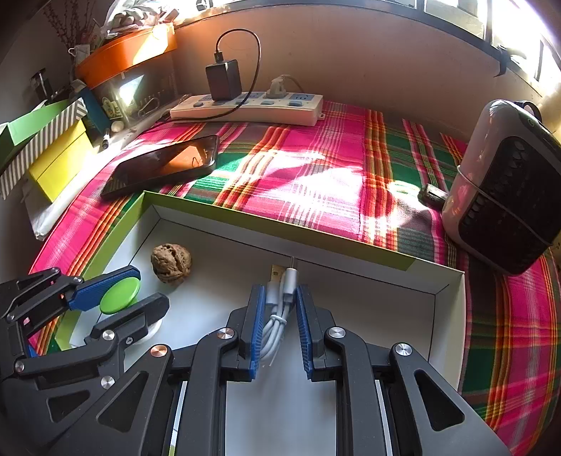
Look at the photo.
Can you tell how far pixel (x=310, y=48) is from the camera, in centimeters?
about 30.1 cm
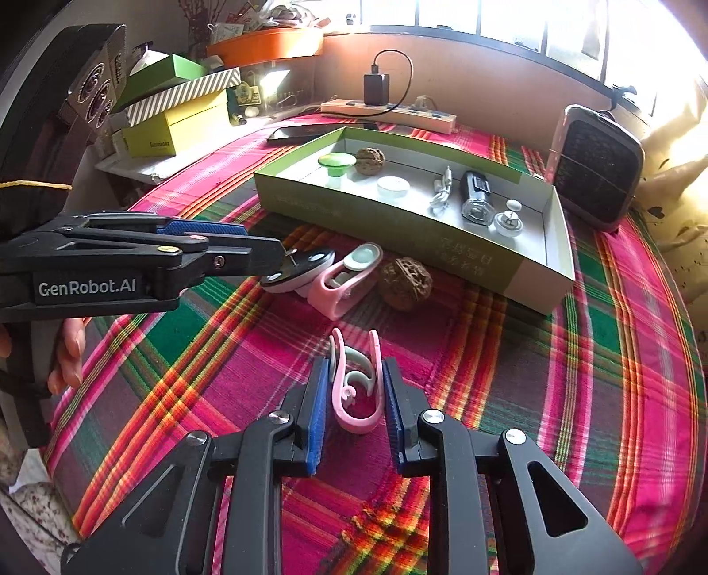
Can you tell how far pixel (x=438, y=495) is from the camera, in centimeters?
about 5.0 cm
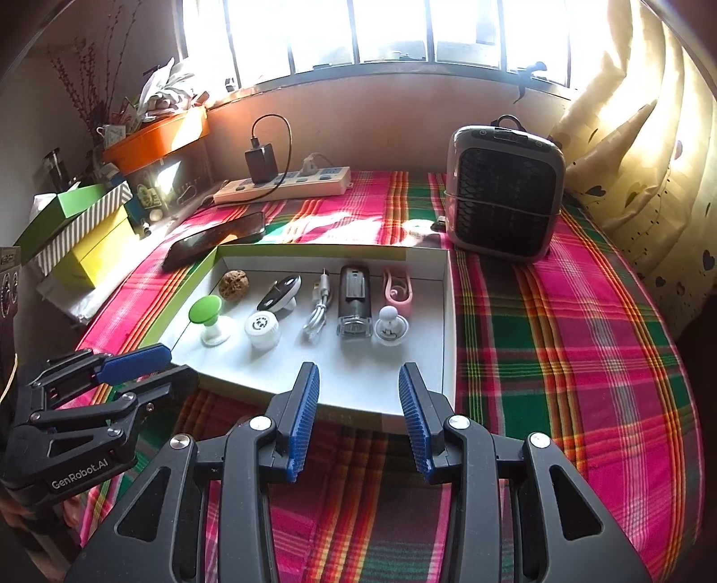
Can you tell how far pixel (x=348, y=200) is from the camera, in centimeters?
about 39.5 cm
